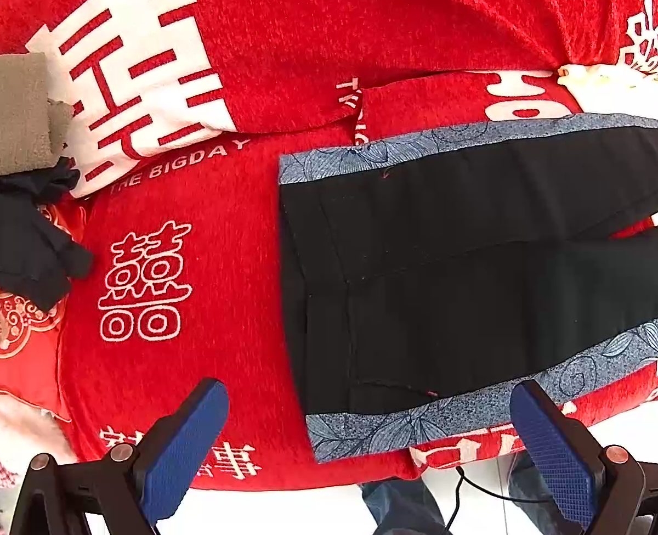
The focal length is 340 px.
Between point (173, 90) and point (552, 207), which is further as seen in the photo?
point (173, 90)

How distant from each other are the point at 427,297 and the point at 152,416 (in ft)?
1.23

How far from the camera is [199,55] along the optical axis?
36.9cm

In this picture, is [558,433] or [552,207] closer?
[558,433]

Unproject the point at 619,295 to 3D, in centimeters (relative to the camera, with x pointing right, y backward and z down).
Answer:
(30.3, -25.8, 2.6)

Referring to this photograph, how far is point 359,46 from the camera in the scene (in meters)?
0.38

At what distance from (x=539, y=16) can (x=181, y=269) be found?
60.0cm

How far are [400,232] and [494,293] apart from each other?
0.391 feet

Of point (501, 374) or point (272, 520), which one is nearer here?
point (501, 374)

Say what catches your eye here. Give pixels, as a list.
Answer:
- crumpled dark garment (8, 243)

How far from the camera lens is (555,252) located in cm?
27.9

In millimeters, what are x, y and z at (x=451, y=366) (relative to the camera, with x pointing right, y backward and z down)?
(117, -300, 95)

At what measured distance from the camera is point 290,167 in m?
0.41

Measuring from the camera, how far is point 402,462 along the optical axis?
339mm

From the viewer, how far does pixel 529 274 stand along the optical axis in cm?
29.0

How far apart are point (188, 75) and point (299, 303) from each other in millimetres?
349

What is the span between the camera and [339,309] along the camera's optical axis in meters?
0.34

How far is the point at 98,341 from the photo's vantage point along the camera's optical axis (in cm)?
41.0
